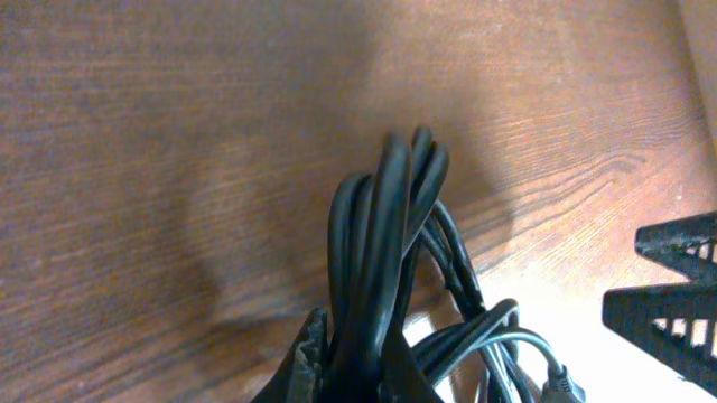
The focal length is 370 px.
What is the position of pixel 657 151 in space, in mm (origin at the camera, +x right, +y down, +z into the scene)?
(335, -57, 404)

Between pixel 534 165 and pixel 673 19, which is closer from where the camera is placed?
pixel 534 165

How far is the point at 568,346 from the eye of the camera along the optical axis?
23.2 cm

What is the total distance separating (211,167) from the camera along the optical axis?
0.390 feet

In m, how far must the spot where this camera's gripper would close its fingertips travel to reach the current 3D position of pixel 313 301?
0.041

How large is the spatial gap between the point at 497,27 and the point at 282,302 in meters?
0.221

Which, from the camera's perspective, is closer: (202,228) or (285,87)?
(202,228)

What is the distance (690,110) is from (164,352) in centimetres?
71.3

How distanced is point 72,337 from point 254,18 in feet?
0.386

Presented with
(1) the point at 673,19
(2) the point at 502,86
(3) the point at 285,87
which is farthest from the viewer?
(1) the point at 673,19

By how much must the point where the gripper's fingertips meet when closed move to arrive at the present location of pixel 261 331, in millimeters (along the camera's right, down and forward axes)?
(-32, 9, 25)

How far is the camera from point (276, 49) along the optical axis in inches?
5.48

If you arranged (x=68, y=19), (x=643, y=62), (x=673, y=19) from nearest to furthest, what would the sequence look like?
(x=68, y=19) < (x=643, y=62) < (x=673, y=19)

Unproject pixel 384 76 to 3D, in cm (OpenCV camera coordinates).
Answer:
(1.2, -5.9, 17.1)

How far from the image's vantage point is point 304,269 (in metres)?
0.133

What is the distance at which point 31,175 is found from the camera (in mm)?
92

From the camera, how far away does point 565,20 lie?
1.002ft

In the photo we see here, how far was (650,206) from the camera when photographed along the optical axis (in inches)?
14.26

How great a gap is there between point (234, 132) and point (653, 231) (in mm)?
210

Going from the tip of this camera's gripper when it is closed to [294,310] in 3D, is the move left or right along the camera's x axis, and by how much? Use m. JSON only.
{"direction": "left", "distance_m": 0.022}

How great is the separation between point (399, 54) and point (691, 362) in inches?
6.57

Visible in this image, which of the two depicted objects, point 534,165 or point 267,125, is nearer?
point 267,125

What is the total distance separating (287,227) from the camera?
131 mm

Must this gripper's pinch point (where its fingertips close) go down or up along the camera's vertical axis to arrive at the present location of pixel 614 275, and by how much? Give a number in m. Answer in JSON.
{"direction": "down", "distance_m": 0.025}

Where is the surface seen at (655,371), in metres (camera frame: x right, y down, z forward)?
(0.257, 0.147, 0.312)

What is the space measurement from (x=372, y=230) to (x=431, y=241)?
8.0 cm

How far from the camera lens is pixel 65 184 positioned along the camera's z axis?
0.316ft
